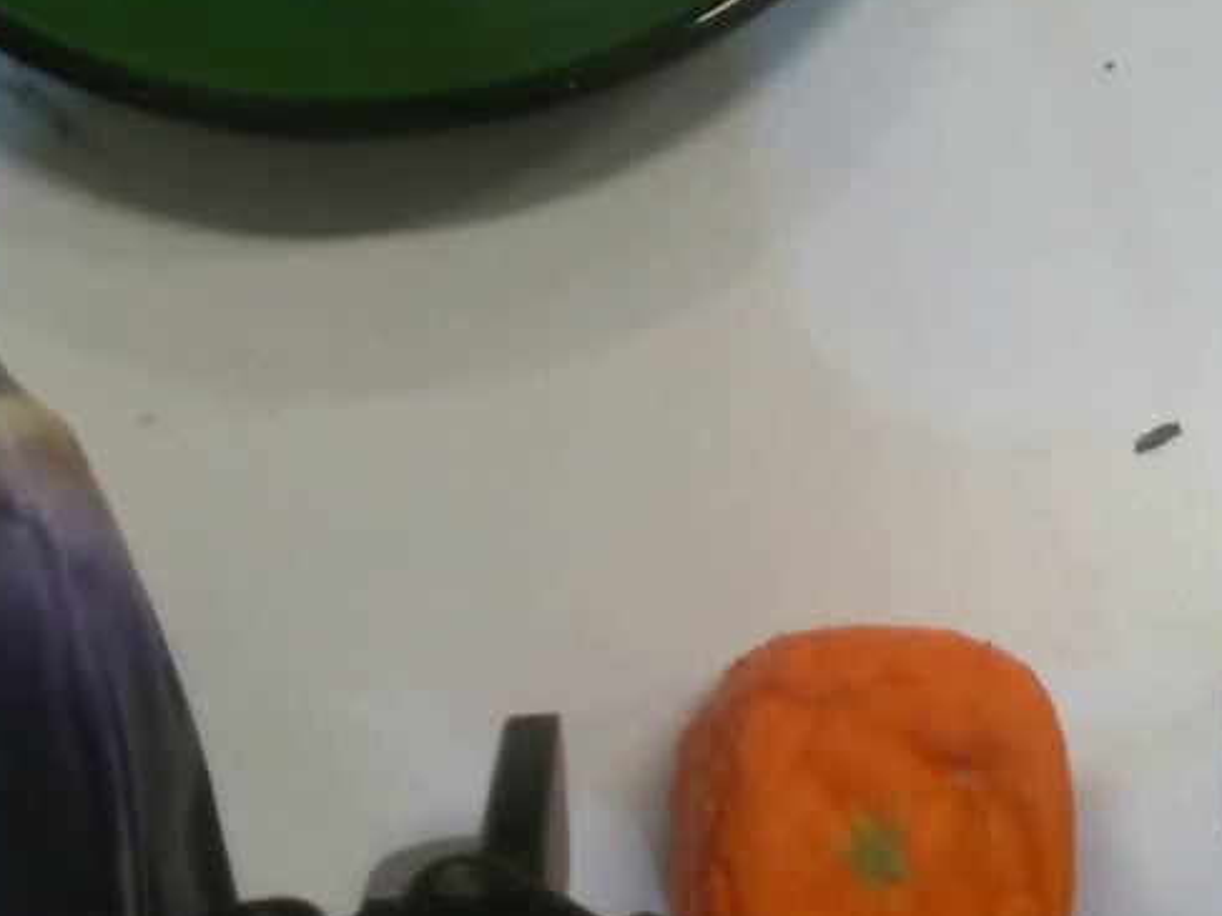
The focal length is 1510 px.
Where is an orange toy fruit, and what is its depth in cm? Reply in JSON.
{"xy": [874, 804], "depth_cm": 19.9}
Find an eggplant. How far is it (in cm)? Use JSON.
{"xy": [46, 744], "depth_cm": 21.3}
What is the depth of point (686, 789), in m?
0.22
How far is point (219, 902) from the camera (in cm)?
22.7
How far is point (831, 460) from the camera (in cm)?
24.8
